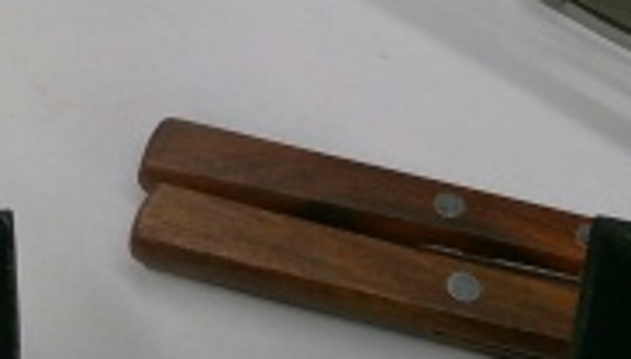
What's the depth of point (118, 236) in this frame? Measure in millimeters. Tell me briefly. It's roughly 146 mm from the lens.
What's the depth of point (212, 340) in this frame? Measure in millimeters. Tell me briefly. It's roughly 134 mm from the lens.
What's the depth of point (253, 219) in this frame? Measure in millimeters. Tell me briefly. It's roughly 140 mm from the lens.
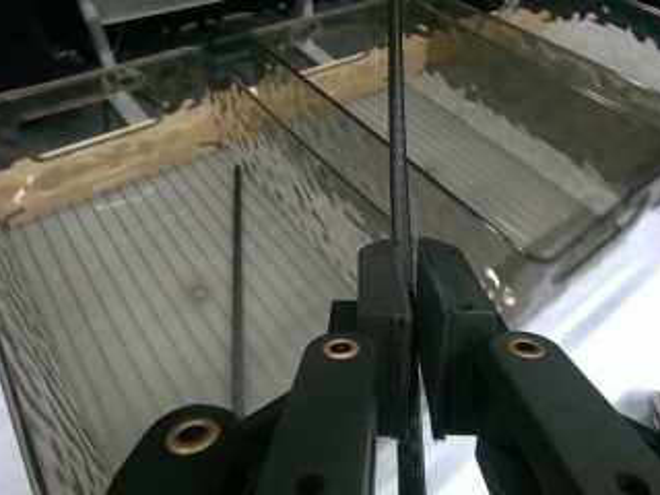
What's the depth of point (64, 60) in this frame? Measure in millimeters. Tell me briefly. It's roughly 1700 mm from the lens.
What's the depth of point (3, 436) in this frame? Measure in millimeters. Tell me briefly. It's roughly 216 mm from the lens.
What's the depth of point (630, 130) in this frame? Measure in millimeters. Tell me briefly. It's roughly 269 mm from the lens.
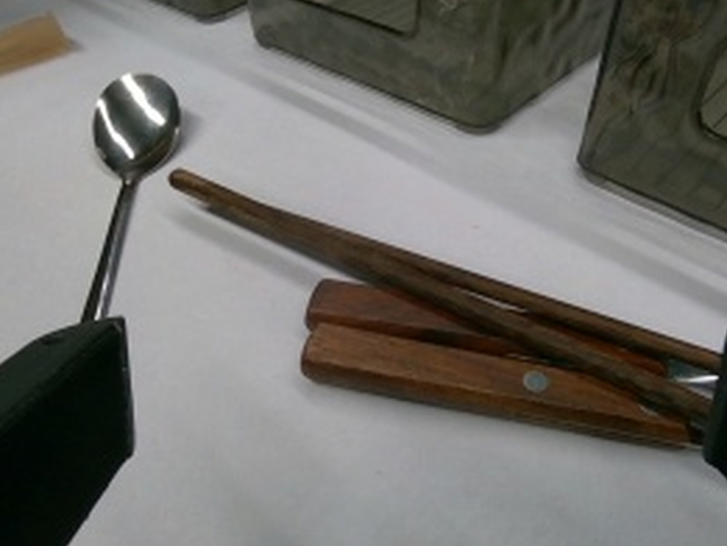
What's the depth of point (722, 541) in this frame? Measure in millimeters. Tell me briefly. It's roughly 130 mm from the lens.
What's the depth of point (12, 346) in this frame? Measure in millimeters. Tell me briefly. It's roughly 182 mm from the lens.
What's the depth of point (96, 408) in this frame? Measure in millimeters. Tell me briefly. It's roughly 79 mm from the lens.
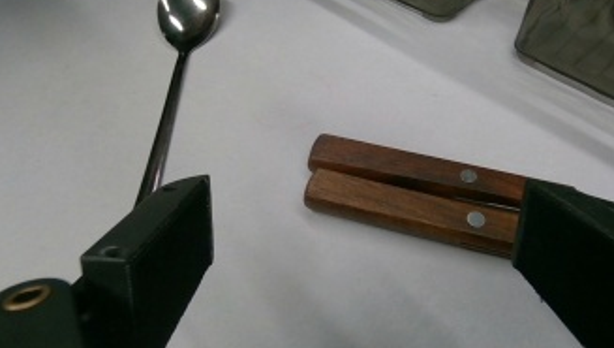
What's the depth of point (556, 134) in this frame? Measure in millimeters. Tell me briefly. It's roughly 164 mm from the lens.
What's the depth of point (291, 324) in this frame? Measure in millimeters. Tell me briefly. It's roughly 133 mm from the lens.
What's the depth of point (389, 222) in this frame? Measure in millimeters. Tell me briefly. It's roughly 144 mm from the lens.
